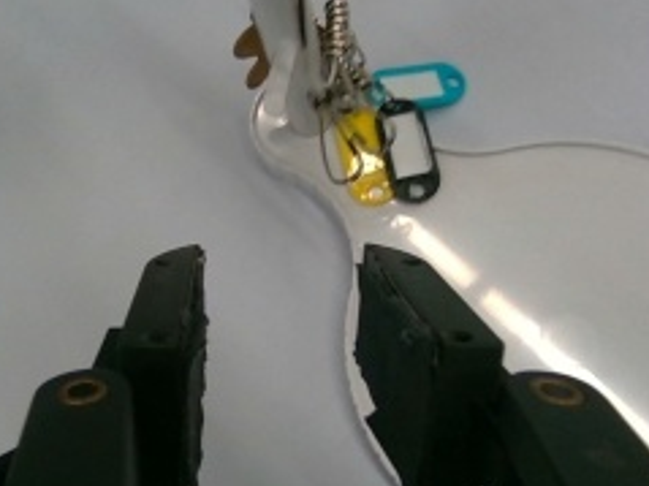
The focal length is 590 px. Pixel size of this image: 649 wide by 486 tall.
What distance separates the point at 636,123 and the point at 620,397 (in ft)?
0.38

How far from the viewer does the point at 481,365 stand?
0.08 meters

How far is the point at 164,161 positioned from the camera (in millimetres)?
296

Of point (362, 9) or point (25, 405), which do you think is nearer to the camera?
point (25, 405)

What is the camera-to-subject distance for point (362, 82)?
25.9 cm

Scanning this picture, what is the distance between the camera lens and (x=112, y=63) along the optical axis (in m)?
0.32

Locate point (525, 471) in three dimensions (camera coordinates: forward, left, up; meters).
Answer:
(0.067, -0.021, -0.025)

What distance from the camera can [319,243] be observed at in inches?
10.82

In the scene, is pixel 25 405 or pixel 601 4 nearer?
pixel 25 405

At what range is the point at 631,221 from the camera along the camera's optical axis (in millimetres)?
252

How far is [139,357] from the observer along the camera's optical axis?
0.07 metres

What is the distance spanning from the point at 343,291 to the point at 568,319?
3.49 inches

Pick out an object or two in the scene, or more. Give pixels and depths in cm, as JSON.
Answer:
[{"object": "white post", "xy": [275, 1], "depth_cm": 19.1}, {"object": "yellow tag", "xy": [362, 156], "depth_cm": 27.1}, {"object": "black-framed tag", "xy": [411, 156], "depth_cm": 26.8}, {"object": "teal tag", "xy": [419, 85], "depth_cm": 28.6}]

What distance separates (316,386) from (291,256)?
6.0 cm

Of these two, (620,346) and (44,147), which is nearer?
(620,346)

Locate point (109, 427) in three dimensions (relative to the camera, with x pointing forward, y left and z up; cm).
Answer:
(6.1, 2.3, -2.0)

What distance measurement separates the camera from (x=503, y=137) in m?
0.28

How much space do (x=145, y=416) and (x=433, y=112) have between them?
239 millimetres
